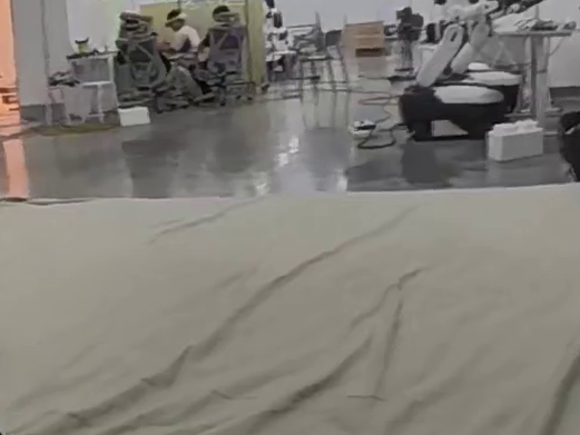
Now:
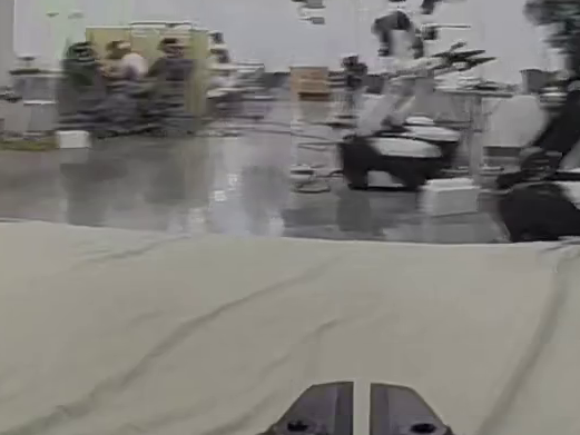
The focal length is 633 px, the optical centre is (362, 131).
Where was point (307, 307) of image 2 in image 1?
[386, 259]
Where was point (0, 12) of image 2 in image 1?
[51, 0]
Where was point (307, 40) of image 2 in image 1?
out of view
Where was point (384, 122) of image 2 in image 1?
[444, 71]
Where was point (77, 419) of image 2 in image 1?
[161, 390]
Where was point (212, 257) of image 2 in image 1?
[285, 217]
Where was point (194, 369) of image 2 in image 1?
[276, 330]
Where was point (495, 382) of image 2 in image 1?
out of view
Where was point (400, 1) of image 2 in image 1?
out of view
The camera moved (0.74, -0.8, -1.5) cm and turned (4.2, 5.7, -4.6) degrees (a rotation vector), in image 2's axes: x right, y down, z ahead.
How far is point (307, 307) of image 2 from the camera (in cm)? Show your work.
Match in image 1: (386, 259)
Lens distortion: small
Corrected for the turn = (386, 259) rotated by (-4.2, -5.7, 4.6) degrees = (310, 307)
Parallax in x = 310 − 307 = 3 px, too small to triangulate
Depth ≈ 90.4 cm
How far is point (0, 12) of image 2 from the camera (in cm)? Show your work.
Match in image 1: (51, 0)
Lens distortion: too large to triangulate
Depth ≈ 654.7 cm
